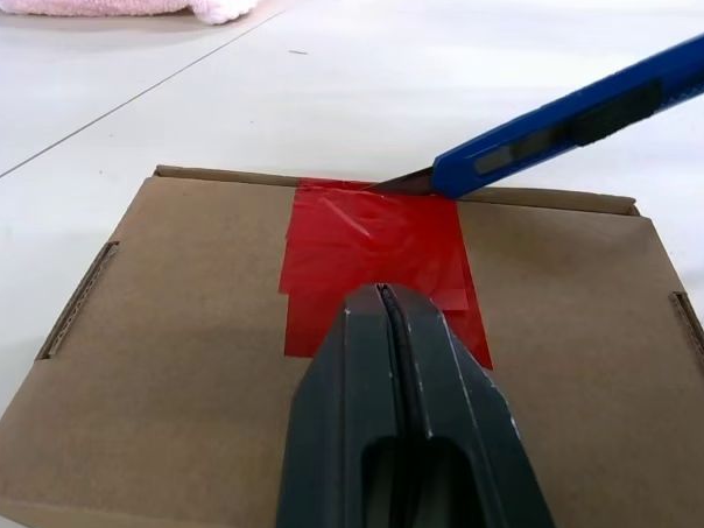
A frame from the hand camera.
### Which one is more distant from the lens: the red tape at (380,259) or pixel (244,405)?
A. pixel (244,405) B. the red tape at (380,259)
B. the red tape at (380,259)

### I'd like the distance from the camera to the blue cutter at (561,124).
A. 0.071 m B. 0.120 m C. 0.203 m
B. 0.120 m

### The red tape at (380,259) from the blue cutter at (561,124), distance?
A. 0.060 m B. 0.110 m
A. 0.060 m

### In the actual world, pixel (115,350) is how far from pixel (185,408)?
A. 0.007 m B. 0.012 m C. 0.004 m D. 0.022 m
D. 0.022 m

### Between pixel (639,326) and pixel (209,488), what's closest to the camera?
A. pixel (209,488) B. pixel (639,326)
A. pixel (209,488)

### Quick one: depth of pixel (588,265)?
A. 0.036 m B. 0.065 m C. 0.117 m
C. 0.117 m

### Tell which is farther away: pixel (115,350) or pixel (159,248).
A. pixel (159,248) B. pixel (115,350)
A. pixel (159,248)

